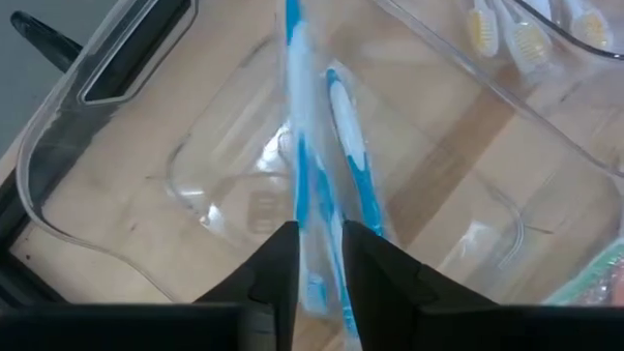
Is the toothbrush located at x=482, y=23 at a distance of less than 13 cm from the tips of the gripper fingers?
no
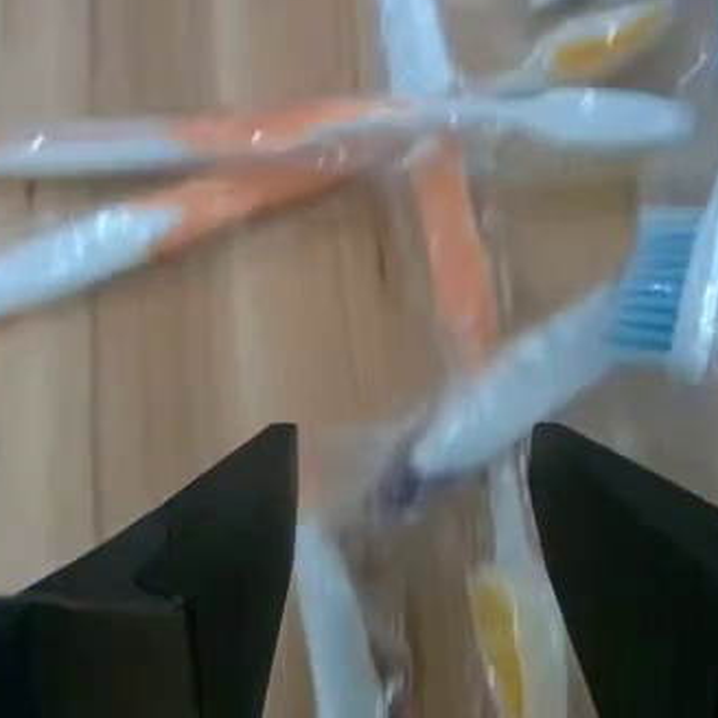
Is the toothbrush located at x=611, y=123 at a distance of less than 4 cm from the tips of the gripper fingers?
no
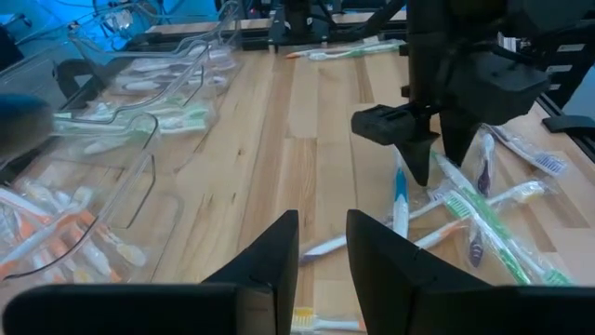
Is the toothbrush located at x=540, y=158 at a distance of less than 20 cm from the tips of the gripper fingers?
no
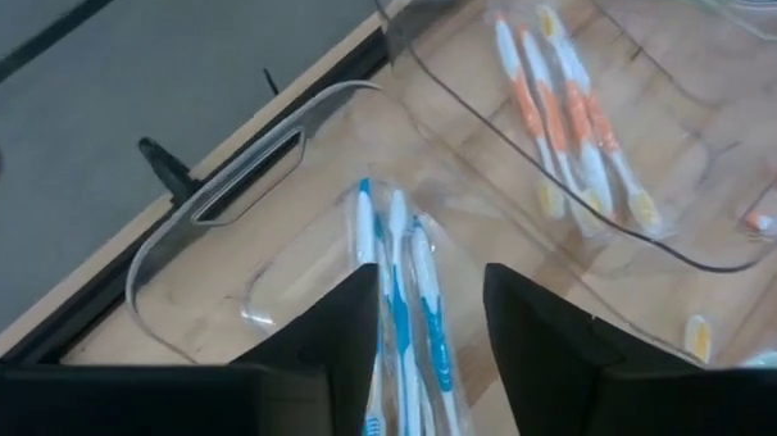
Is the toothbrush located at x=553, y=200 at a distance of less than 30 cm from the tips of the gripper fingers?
yes
